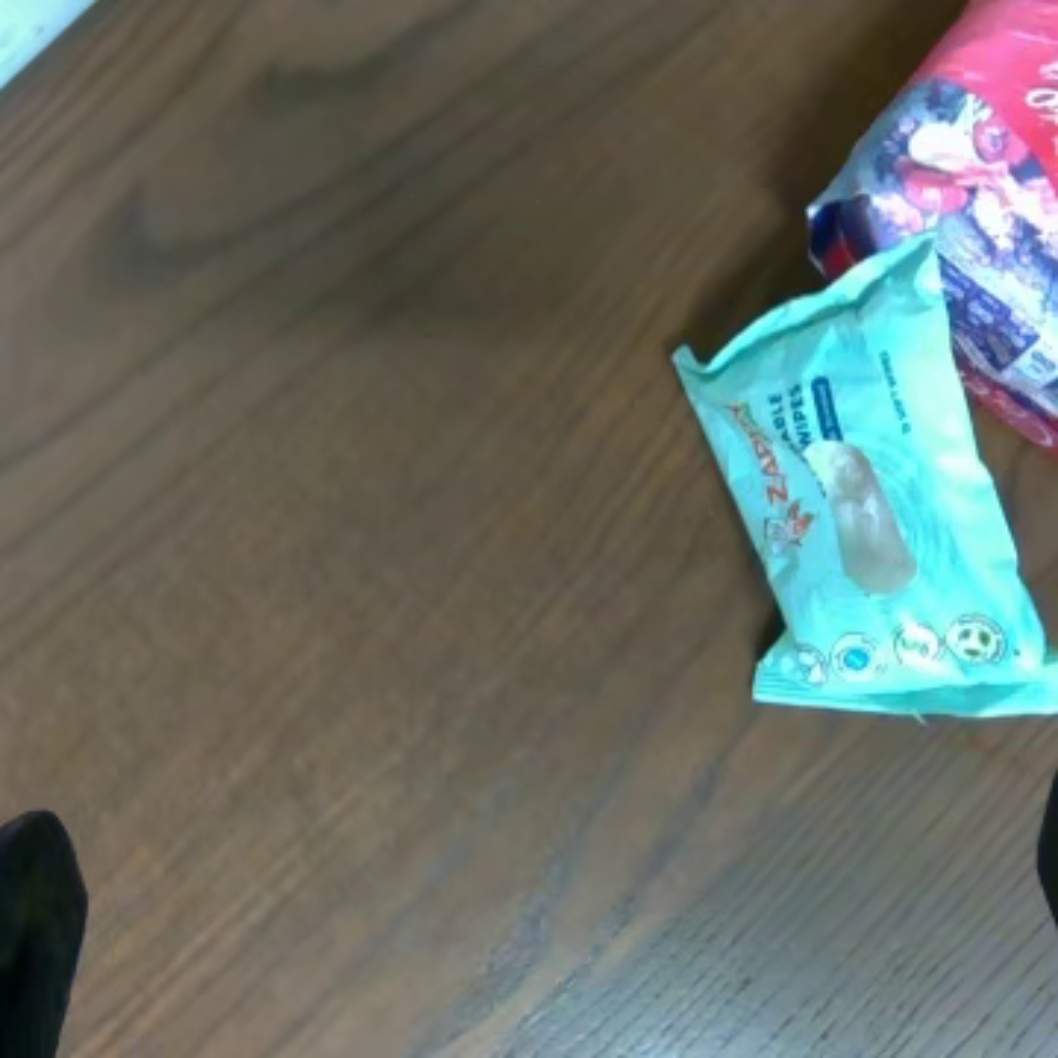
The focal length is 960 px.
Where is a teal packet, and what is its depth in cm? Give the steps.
Location: (830, 395)
Opposite edges: (783, 306), (933, 711)
Apparent span = √((933 − 783)² + (711 − 306)²) = 432 px
Physical span ≈ 11.6 cm
Depth = focal length × physical span ÷ apparent span = 960 × 11.6 ÷ 432 = 25.8 cm
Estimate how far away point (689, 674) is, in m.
0.284
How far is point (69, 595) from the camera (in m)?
0.309
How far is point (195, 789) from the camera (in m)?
0.296
